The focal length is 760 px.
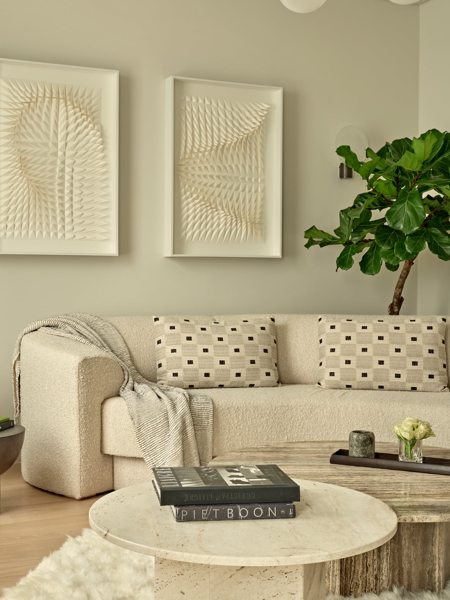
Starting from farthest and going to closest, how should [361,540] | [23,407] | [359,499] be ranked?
[23,407], [359,499], [361,540]

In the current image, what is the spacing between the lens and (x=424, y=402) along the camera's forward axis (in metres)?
3.55

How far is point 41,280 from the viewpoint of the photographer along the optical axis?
415cm

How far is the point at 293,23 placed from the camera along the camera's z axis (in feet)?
15.6

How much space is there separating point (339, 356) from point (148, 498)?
2285mm

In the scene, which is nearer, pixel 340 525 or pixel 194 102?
pixel 340 525

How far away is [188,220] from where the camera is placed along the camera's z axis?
4.43 m

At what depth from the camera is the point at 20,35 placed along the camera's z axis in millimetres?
4073

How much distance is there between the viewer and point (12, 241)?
4021 millimetres

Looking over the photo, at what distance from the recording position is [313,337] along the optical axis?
4.25 m

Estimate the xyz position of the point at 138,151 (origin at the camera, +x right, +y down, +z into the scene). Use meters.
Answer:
(-0.50, -0.85, 4.36)

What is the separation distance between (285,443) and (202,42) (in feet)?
8.97

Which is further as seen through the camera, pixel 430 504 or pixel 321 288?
pixel 321 288

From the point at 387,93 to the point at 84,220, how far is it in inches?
88.5

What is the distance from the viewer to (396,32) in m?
5.08

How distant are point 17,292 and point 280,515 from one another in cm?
273

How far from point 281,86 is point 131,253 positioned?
1.42 m

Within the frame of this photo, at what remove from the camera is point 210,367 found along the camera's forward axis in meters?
3.87

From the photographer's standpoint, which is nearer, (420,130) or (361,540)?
(361,540)

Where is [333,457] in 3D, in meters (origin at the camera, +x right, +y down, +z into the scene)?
(0.35, 0.51, 2.46)

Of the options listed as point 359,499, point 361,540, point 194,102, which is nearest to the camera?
point 361,540

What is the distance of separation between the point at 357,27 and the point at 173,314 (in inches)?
87.5

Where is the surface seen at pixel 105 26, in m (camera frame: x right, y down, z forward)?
(-0.67, -1.54, 4.28)
